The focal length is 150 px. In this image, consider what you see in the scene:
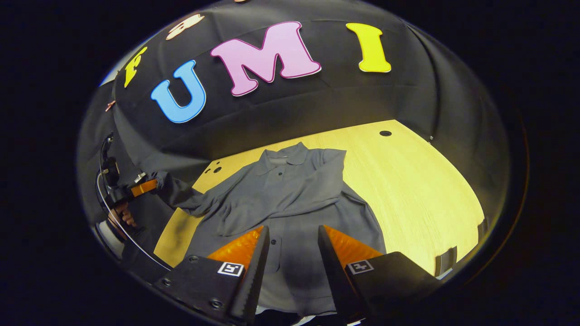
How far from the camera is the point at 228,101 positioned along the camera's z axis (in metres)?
0.50

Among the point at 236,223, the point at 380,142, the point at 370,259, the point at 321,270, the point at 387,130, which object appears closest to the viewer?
the point at 370,259

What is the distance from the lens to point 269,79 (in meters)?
0.44

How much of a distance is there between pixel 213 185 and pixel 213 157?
0.799ft

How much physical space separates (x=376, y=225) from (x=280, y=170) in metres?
0.38

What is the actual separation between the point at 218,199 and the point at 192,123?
16.87 inches

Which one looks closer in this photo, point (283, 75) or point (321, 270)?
point (321, 270)

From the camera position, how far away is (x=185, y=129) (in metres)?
0.56

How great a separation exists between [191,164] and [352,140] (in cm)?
89.5

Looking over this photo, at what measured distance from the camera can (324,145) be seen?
58.3 centimetres

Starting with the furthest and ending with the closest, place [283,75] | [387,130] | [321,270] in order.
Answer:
[387,130]
[283,75]
[321,270]

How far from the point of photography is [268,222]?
343 mm

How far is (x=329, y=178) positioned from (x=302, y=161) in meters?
0.19

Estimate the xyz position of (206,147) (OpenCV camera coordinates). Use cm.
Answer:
(-44.7, -11.7, 67.6)

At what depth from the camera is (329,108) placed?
1.832 feet

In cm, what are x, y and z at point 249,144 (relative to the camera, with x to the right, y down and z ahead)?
(-20.6, -12.6, 70.5)

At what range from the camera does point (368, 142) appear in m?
0.51

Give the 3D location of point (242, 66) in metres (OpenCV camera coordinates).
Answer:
(-0.175, -0.412, 0.382)

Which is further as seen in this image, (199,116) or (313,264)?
(199,116)

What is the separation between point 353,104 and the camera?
1.757 ft

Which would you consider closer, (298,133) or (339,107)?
(339,107)

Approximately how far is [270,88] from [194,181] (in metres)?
0.75

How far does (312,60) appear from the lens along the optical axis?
38.1 centimetres
